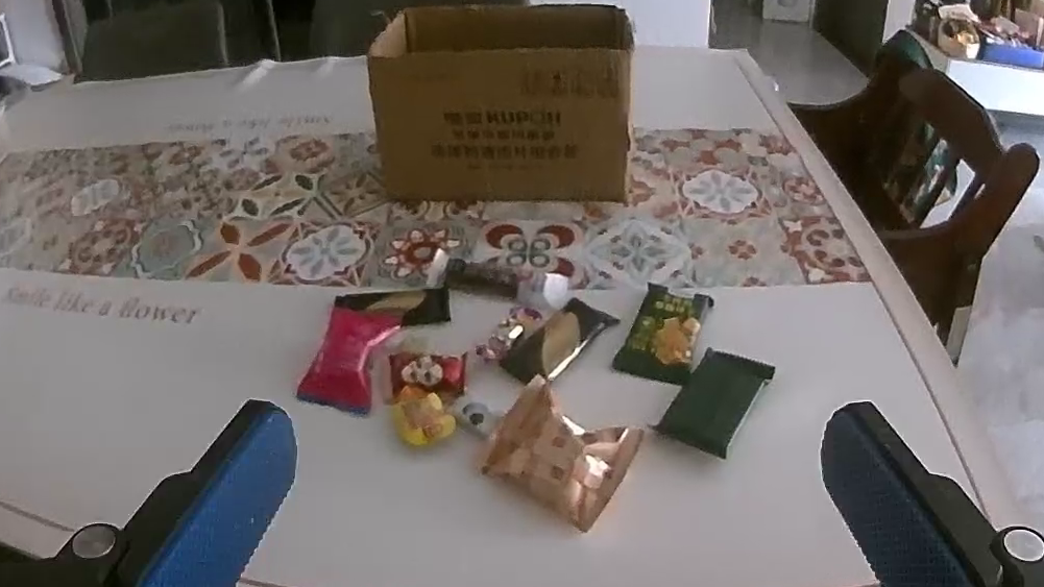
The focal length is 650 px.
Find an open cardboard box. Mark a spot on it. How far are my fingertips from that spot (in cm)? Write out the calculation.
Where the fingertips would meet: pixel (564, 392), depth ≈ 12.9 cm
Open cardboard box: pixel (501, 107), depth ≈ 54.1 cm
Ahead = object depth - fingertip depth = 54.1 - 12.9 = 41.2 cm
Right of the fingertips ≈ -5.1 cm
Down from the fingertips ≈ -12.8 cm
Distance = √(ahead² + right² + down²) = √(41.2² + (-5.1)² + (-12.8)²) = 43.4 cm
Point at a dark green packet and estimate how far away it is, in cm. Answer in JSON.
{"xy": [714, 401], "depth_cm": 37.9}
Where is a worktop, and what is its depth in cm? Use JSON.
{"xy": [113, 436], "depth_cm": 35.1}
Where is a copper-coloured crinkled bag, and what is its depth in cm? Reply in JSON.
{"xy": [563, 451], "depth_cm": 32.7}
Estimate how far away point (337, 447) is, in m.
0.364
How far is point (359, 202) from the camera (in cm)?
60.2
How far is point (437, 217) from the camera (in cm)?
58.0
